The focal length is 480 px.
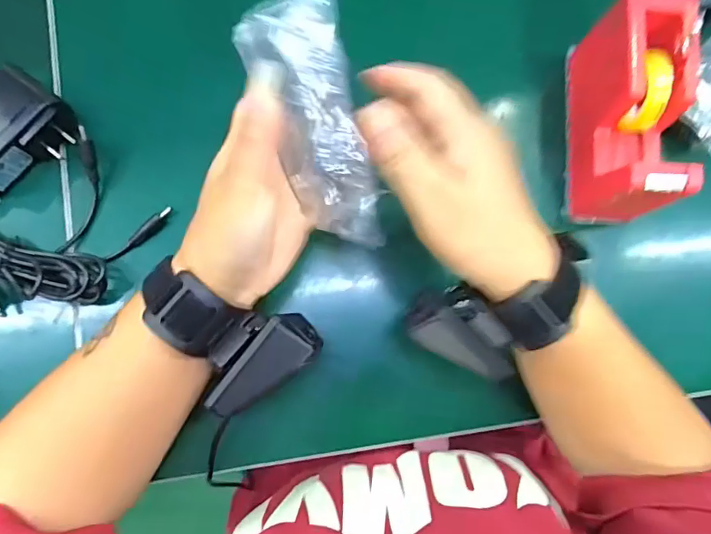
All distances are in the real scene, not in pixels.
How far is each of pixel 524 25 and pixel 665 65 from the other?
0.408ft

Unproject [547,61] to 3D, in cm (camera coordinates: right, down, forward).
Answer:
(15.1, -16.0, 37.5)

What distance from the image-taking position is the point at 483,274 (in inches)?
8.88

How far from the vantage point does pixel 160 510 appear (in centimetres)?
50.7

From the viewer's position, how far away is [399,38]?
388mm

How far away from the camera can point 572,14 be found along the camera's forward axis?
0.375 meters

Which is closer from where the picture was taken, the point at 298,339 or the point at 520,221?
the point at 520,221

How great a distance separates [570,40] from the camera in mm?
373

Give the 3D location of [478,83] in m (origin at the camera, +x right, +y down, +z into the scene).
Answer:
(0.099, -0.145, 0.385)

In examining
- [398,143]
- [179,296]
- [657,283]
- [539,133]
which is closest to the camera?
[398,143]

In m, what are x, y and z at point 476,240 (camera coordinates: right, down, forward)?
(0.057, -0.012, 0.223)

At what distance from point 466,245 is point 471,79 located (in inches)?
8.57

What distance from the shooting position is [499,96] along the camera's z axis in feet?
1.252

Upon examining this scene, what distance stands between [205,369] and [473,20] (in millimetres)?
322

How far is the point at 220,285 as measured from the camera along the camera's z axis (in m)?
0.253

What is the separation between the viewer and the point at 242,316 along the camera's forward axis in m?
0.267

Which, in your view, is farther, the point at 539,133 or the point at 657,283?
the point at 657,283

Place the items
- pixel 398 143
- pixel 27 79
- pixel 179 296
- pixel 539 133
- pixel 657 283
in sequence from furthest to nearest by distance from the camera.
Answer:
pixel 657 283 → pixel 539 133 → pixel 27 79 → pixel 179 296 → pixel 398 143

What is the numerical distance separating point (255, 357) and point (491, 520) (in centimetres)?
15.3

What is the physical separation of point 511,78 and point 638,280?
0.636 metres

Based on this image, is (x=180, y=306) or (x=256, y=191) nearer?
(x=256, y=191)

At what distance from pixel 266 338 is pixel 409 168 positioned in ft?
0.384

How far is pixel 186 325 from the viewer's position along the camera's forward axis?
0.249 metres
